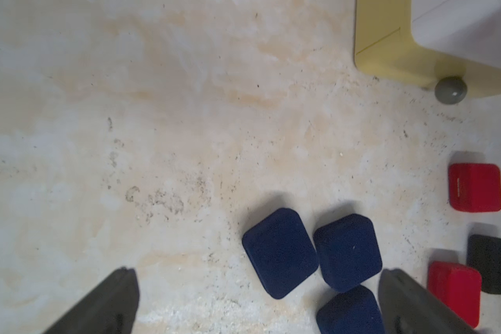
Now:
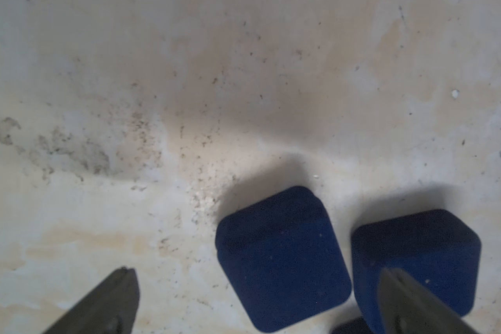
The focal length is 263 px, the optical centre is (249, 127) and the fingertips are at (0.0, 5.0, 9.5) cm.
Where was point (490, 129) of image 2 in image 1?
[361, 169]
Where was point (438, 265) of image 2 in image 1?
[357, 238]
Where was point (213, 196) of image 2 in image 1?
[238, 221]
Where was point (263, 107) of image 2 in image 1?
[259, 168]
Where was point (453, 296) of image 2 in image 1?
[370, 257]
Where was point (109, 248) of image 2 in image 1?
[178, 264]
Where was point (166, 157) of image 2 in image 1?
[213, 200]
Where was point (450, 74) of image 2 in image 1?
[336, 146]
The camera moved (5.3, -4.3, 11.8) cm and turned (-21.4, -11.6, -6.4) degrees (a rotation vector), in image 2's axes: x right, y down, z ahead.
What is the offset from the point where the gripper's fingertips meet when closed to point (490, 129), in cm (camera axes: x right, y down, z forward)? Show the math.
Match in image 1: (361, 169)
Lens distortion: small
Corrected for the turn = (361, 169) rotated by (21.4, 11.6, 6.4) degrees = (431, 86)
Shift in x = 431 - 490 = -59 px
Pixels from centre = 431 - 249 = 182 px
Depth = (focal length * move right - pixels from centre * move ahead) / shift = (263 * 5.3 - 182 * 11.8) / (-59) = (1393.9 - 2147.6) / (-59) = -753.7 / (-59) = 12.8 cm
Right of the camera = (x - centre x) * depth / focal length = (490 - 249) * 12.8 / 263 = 11.7 cm
Down from the camera = (y - centre y) * depth / focal length = (129 - 127) * 12.8 / 263 = 0.1 cm
From the fingertips = (right, down, depth) - fingertips = (11.7, 0.1, 12.8) - (0.0, 5.0, 9.5) = (11.7, -4.9, 3.3) cm
Between the fingers? no
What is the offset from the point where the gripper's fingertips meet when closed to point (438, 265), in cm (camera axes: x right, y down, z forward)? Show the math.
Match in image 1: (357, 238)
Lens distortion: small
Corrected for the turn = (357, 238) rotated by (21.4, 11.6, 6.4) degrees = (404, 153)
Shift in y = 153 - 265 = -112 px
Pixels from centre = 153 - 127 = 26 px
Depth = (focal length * move down - pixels from centre * move ahead) / shift = (263 * (-4.3) - 26 * 11.8) / (-112) = (-1130.9 - 306.8) / (-112) = -1437.7 / (-112) = 12.8 cm
Right of the camera: about 9.1 cm
Down from the camera: about 6.3 cm
From the fingertips = (right, down, depth) - fingertips = (9.1, 6.3, 12.8) - (0.0, 5.0, 9.5) = (9.1, 1.3, 3.3) cm
Between the fingers? no
